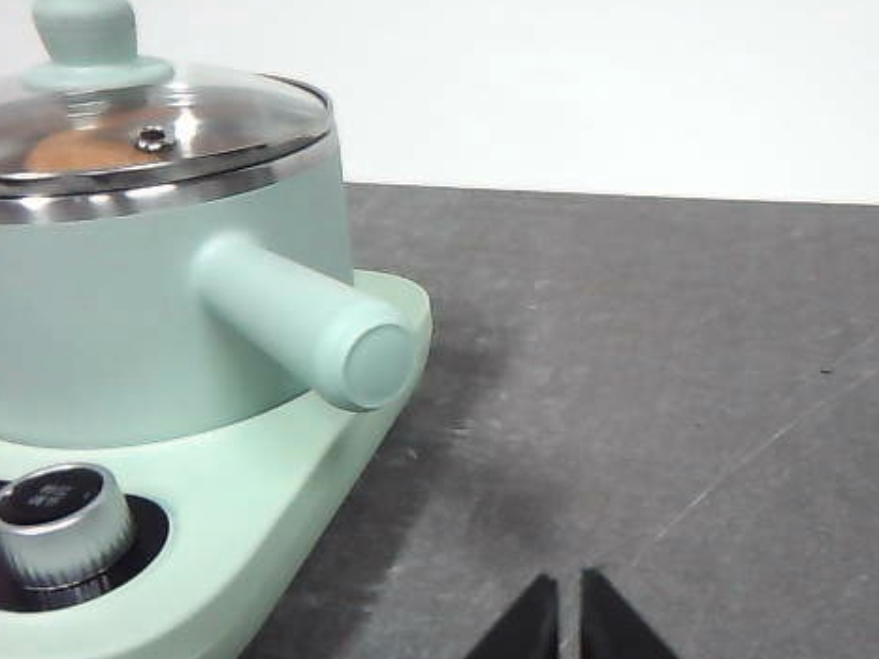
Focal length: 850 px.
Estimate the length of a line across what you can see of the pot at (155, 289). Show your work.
Real size ≈ 13.3 cm
Edges: (175, 65), (185, 434)
Size in pixels = √((185 − 175)² + (434 − 65)²) = 369 px
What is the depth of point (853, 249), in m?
0.606
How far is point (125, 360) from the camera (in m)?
0.274
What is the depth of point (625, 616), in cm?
10.5
